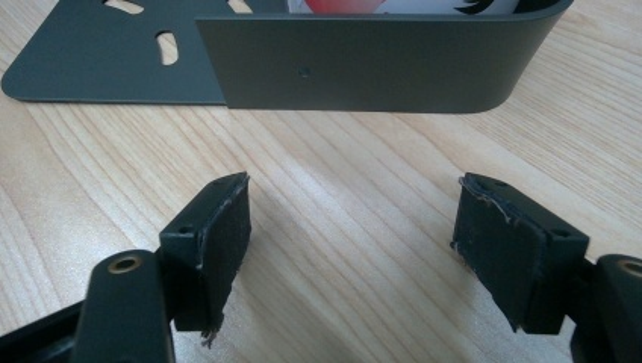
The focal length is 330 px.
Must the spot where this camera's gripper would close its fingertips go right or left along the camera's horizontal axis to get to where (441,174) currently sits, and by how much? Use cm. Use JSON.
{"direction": "right", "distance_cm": 3.4}

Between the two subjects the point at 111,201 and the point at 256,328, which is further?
the point at 111,201

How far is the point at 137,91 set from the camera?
0.138 m

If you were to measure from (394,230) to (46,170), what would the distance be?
128mm

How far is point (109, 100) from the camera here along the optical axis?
135 millimetres

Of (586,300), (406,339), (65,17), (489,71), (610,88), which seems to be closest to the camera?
(586,300)

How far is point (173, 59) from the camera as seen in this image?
14.8cm

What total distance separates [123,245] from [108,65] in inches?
3.49

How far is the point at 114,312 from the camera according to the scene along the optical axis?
5.0cm

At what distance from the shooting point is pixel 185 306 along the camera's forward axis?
0.065m

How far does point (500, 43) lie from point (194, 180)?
0.364ft

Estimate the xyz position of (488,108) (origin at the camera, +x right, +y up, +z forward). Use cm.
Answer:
(6.6, 2.9, 13.0)

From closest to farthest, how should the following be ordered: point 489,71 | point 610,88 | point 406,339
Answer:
point 406,339 < point 489,71 < point 610,88

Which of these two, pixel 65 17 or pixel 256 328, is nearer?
pixel 256 328

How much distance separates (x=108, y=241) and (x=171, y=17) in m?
0.116

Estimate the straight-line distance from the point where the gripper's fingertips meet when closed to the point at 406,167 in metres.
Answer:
0.026

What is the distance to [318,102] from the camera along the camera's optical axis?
0.128 meters

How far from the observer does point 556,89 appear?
0.136 metres

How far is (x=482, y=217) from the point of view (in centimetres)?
7.7

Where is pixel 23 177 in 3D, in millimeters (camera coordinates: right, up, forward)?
(-109, 1, 120)

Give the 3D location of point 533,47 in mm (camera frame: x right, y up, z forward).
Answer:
(71, 45, 109)

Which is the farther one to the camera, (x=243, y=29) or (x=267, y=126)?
(x=267, y=126)

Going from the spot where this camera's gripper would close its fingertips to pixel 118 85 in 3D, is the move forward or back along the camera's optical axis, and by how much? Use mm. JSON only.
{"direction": "forward", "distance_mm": 27}

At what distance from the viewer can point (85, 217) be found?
111 millimetres

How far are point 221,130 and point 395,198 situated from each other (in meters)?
0.071

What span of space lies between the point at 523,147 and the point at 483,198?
0.062 m

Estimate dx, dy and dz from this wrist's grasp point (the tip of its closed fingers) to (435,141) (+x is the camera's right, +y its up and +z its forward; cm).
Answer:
(3.4, 2.2, 1.2)
